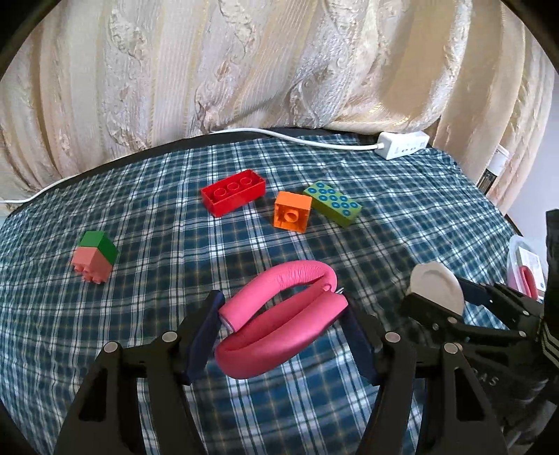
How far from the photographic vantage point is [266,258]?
7.25 inches

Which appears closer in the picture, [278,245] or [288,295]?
[288,295]

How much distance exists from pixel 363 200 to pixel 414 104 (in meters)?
0.236

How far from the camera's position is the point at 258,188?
0.220 m

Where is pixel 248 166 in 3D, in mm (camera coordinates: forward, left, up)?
(278, 43, 95)

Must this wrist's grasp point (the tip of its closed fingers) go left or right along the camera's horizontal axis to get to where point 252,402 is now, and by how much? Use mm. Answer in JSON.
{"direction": "left", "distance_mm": 18}

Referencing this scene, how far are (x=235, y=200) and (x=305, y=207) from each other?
71 millimetres

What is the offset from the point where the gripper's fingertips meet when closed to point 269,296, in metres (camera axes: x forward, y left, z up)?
(-0.019, 0.006, 0.003)

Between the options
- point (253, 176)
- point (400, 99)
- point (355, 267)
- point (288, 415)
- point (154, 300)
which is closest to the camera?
point (288, 415)

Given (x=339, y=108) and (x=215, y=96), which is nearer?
(x=215, y=96)

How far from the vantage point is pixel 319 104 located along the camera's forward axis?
290mm

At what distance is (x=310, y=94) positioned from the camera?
27.7 cm

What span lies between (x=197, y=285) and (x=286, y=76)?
0.964ft

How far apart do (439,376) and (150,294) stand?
0.195 m

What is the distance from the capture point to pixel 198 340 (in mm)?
75

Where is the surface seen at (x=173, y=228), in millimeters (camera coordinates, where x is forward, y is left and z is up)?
(198, 108, 8)

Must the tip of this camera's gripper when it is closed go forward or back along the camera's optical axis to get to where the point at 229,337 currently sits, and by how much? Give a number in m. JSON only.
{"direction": "back", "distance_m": 0.036}

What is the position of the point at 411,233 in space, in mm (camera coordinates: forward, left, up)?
(215, -150, 4)

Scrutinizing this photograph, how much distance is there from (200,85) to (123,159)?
0.191 metres

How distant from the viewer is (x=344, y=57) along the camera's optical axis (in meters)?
0.215

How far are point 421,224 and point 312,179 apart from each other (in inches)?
5.94

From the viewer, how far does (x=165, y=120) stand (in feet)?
0.938

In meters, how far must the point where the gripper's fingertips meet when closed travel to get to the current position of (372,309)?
0.082

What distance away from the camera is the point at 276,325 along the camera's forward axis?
0.324ft

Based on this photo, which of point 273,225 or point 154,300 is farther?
point 273,225

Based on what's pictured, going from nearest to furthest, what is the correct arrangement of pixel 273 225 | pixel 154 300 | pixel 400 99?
pixel 154 300
pixel 273 225
pixel 400 99

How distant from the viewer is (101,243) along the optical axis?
146 millimetres
